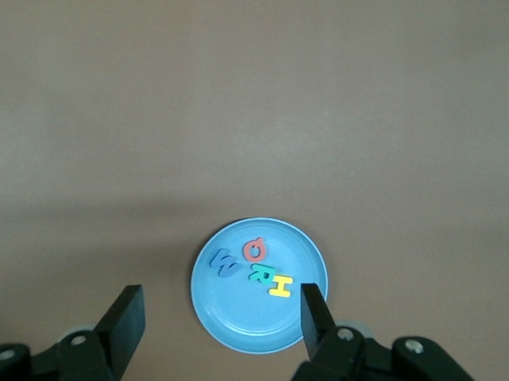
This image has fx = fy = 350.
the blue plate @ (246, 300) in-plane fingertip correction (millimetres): 16 right, then 173 down
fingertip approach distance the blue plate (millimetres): 325
